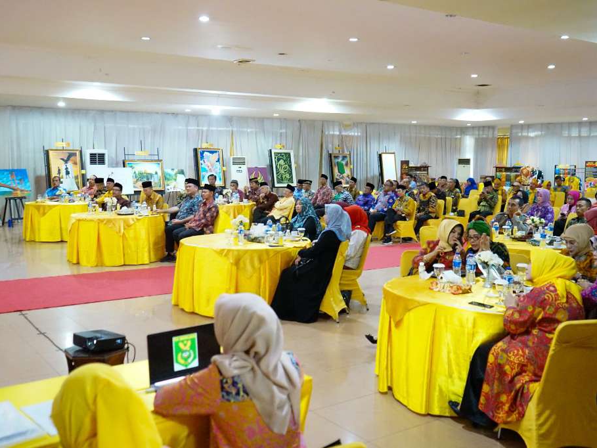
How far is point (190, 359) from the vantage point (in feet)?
8.67

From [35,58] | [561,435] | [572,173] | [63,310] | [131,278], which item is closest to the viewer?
[561,435]

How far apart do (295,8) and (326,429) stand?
5.68 meters

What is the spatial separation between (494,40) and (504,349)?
289 inches

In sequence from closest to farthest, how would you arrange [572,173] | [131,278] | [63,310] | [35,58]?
[63,310]
[131,278]
[35,58]
[572,173]

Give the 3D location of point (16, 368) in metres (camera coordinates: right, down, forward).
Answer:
(-2.34, 1.20, 4.78)

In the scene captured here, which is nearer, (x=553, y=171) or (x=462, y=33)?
(x=462, y=33)

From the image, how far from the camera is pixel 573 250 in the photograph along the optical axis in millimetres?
4657

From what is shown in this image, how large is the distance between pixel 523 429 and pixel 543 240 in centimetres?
422

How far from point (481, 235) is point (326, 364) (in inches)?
72.3

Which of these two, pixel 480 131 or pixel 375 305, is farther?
pixel 480 131

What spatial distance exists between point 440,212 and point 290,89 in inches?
192

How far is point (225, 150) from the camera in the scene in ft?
59.6

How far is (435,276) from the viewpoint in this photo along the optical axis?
191 inches

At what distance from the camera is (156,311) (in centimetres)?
663

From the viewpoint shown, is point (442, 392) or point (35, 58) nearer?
point (442, 392)

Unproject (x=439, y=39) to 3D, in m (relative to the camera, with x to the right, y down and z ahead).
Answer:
(2.30, -3.03, 9.39)

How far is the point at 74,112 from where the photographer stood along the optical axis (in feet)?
51.6

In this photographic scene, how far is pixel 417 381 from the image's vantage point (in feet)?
13.1

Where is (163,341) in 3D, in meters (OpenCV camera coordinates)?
(-0.60, 0.52, 2.55)

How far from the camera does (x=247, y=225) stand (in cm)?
753

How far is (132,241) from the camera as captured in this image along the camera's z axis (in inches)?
370

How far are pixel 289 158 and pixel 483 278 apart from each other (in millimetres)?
14480
